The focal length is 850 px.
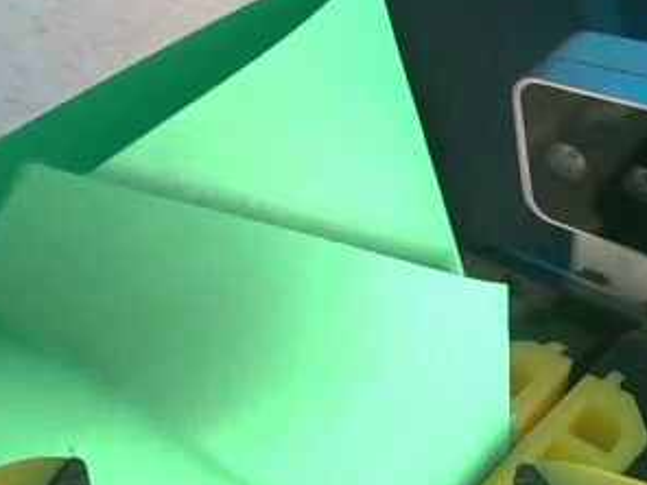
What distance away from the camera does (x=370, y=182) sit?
0.125 meters

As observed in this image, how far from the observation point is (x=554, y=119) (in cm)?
18.6

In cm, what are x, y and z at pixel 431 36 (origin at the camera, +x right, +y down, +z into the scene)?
(9.1, -17.5, 71.4)

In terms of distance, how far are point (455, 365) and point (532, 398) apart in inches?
1.76

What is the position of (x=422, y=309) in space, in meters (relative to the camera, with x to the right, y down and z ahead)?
(0.016, 0.010, 0.137)

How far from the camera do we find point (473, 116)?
2.374 feet

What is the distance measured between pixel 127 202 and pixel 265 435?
0.043 m

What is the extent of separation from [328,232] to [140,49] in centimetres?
36.0

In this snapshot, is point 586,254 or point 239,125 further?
point 586,254

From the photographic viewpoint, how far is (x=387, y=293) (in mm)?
130

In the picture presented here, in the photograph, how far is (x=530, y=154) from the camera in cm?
19.9

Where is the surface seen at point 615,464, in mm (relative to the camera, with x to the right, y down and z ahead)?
(57, 43, 171)

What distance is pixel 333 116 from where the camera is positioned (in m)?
0.118

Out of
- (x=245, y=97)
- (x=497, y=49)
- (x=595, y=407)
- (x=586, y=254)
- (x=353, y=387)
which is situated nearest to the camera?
(x=245, y=97)

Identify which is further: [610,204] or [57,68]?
[57,68]

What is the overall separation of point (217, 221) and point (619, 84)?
10.6 cm

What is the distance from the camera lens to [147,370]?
107 millimetres

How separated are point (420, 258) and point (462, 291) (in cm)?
1.0

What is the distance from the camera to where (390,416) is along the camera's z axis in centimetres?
14.1

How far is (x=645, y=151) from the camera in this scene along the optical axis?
0.176 meters

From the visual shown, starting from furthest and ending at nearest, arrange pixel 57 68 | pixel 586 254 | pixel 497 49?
1. pixel 497 49
2. pixel 57 68
3. pixel 586 254

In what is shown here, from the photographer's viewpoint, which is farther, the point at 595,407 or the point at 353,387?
the point at 595,407

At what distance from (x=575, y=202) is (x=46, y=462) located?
14.5 cm
